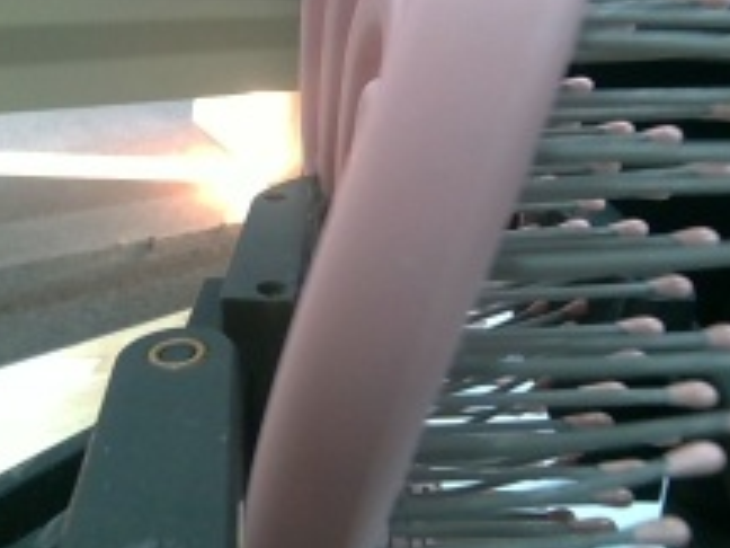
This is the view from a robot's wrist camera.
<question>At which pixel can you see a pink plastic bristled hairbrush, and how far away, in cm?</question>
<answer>(x=444, y=245), 5 cm</answer>
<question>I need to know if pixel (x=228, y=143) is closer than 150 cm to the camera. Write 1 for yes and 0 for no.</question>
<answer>0</answer>
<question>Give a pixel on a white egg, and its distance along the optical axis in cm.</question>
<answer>There isn't a white egg in this view.</answer>
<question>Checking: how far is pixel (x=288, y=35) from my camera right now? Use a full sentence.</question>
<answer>In this image, the depth of pixel (x=288, y=35) is roughly 169 cm.</answer>
